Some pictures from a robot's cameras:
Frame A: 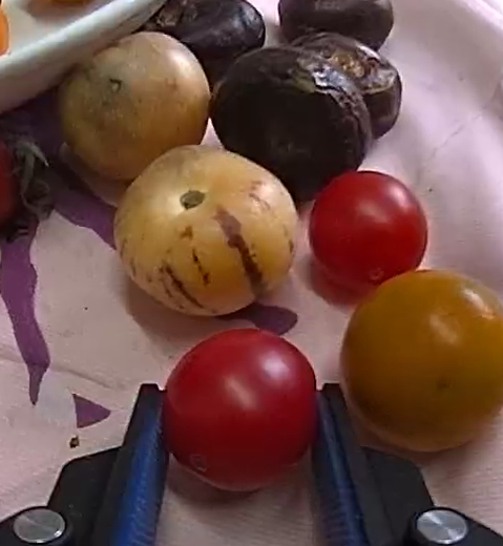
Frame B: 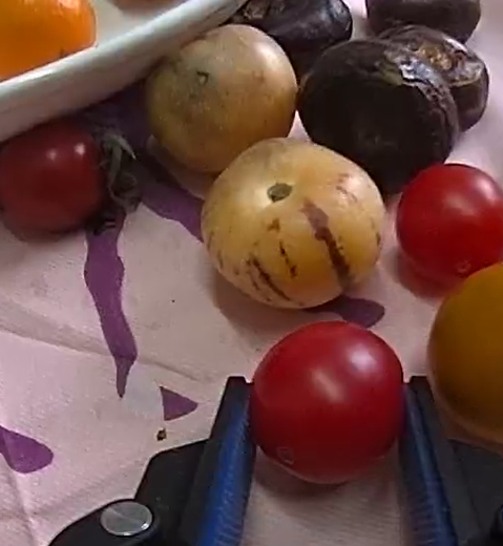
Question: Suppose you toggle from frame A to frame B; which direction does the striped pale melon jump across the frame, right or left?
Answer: right

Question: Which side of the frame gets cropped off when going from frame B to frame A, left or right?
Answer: left

